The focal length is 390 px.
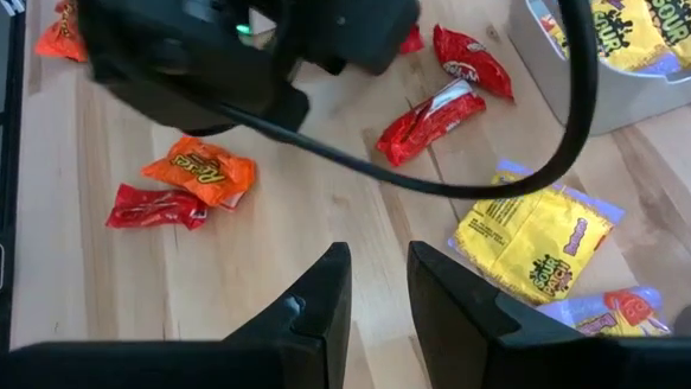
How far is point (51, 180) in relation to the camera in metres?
0.355

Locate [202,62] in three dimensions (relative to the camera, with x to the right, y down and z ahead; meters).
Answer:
(-0.050, -0.046, 0.136)

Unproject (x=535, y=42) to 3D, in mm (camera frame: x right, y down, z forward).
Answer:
(129, -104, 260)

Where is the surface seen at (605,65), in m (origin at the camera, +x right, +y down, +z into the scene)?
(0.135, -0.067, 0.197)

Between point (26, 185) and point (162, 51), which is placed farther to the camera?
point (26, 185)

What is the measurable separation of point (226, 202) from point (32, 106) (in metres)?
0.266

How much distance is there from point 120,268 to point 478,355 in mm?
320

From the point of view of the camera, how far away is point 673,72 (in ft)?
0.794

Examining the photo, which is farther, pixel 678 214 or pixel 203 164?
pixel 203 164

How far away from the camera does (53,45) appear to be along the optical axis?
0.390m

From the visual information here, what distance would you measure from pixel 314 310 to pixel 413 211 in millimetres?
216

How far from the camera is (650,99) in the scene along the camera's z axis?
22.1 cm

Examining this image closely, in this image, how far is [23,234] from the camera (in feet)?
1.121

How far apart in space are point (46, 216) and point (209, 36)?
1.026 ft

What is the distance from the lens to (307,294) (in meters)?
0.072

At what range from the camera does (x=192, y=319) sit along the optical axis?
28.3 centimetres

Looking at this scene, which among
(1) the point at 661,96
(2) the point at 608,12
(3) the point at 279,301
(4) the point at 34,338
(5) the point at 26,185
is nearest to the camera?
(3) the point at 279,301

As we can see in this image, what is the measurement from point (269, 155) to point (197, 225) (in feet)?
0.255

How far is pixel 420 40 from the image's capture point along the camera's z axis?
1.043 ft

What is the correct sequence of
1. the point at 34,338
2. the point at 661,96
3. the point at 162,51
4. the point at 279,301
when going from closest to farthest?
the point at 279,301 → the point at 162,51 → the point at 661,96 → the point at 34,338

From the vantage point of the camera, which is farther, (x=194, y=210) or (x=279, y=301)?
(x=194, y=210)

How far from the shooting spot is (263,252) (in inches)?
11.38

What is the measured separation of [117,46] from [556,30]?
0.880 ft
